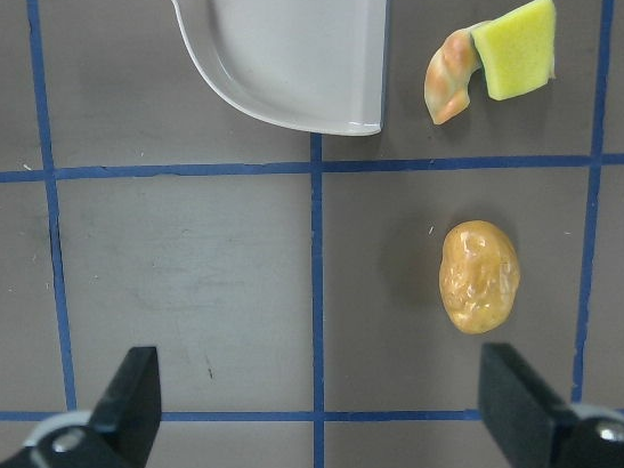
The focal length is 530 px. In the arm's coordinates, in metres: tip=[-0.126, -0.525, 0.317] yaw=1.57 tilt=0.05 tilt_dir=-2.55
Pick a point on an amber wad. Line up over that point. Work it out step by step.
Amber wad: pixel (478, 274)
Where the gripper would land: (311, 202)
Error right in the picture ~ 0.136 m
Error up in the picture ~ -0.056 m
Picture right, in the arm's axes = (cos(yaw), sin(yaw)) = (cos(1.57), sin(1.57)) = (0.001, 1.000)
Picture up, in the arm's axes = (-sin(yaw), cos(yaw)) = (-1.000, 0.001)
Move = error right * picture right + error up * picture up = 0.136 * (0.001, 1.000) + (-0.056) * (-1.000, 0.001) = (0.056, 0.136) m
Target = tip + move = (-0.126, -0.525) + (0.056, 0.136) = (-0.070, -0.389) m
Distance to move = sqrt(0.056**2 + 0.136**2) = 0.147 m
Lined up to begin with (within 0.02 m)? 0.147 >= 0.02, so no
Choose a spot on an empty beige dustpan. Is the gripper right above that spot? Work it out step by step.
Empty beige dustpan: pixel (293, 25)
Where the gripper would land: (311, 202)
Error right in the picture ~ -0.013 m
Error up in the picture ~ 0.149 m
Picture right, in the arm's axes = (cos(yaw), sin(yaw)) = (cos(1.57), sin(1.57)) = (0.001, 1.000)
Picture up, in the arm's axes = (-sin(yaw), cos(yaw)) = (-1.000, 0.001)
Move = error right * picture right + error up * picture up = -0.013 * (0.001, 1.000) + 0.149 * (-1.000, 0.001) = (-0.149, -0.013) m
Target = tip + move = (-0.126, -0.525) + (-0.149, -0.013) = (-0.275, -0.538) m
Distance to move = sqrt((-0.149)**2 + (-0.013)**2) = 0.150 m
Lined up (within 0.02 m)? 0.150 >= 0.02, so no
